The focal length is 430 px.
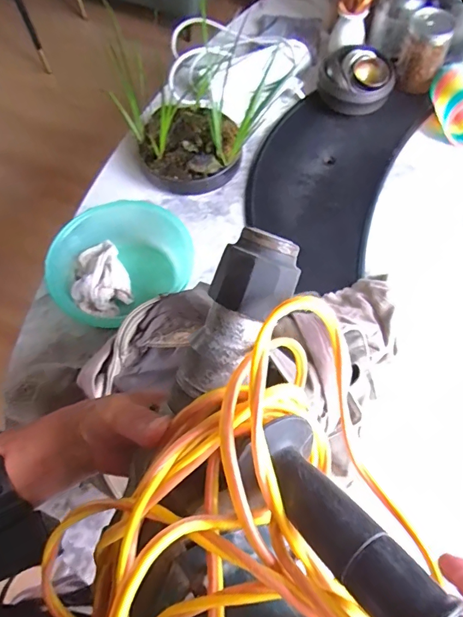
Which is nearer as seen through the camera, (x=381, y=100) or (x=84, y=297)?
(x=84, y=297)

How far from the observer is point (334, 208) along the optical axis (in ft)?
2.528

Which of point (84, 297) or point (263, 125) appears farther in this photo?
point (263, 125)

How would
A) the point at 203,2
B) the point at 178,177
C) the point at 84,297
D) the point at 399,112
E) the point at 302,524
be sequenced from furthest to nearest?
the point at 203,2 > the point at 399,112 > the point at 178,177 > the point at 84,297 > the point at 302,524

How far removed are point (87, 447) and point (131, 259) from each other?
1.465ft

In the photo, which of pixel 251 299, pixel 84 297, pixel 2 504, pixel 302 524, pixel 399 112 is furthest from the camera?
pixel 399 112

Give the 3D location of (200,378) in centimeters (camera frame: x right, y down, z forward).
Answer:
(-2.1, 4.7, 28.3)

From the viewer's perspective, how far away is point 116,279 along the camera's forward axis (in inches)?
26.40

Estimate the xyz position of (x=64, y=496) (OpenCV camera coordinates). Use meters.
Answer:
(-0.223, 0.250, 0.565)

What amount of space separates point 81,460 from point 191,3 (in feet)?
8.053

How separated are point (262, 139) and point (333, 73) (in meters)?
0.181

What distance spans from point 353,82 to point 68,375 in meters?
0.772

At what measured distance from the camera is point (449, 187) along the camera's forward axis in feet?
2.659

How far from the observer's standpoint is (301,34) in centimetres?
102.0

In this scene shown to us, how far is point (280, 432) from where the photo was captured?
246 millimetres

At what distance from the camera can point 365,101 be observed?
0.809m

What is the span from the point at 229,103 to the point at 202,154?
0.164 meters

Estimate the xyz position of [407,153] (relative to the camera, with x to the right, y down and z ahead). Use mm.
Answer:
(337, -297, 821)

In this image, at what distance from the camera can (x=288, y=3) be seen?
109.6 cm

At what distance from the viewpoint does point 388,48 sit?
893mm

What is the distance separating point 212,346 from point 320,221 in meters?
0.532

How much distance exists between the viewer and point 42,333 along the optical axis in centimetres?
68.0
